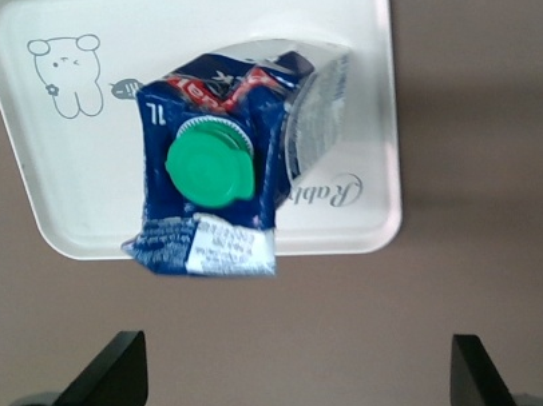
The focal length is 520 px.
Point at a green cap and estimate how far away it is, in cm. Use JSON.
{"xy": [209, 158], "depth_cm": 19.6}
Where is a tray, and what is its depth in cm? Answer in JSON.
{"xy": [126, 30], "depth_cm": 38.6}
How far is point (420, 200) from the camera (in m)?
0.403
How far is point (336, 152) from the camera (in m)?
0.396
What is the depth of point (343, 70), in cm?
35.8
